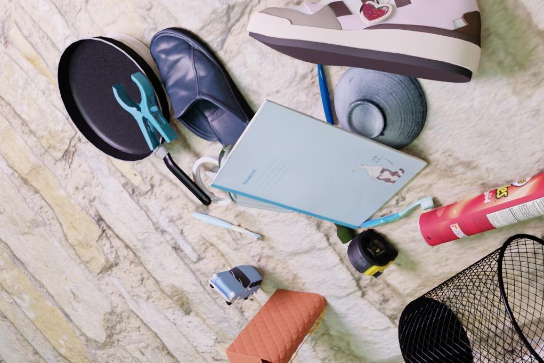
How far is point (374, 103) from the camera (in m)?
0.636
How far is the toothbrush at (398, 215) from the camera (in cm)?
74.4
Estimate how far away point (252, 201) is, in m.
0.737
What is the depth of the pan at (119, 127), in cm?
85.5
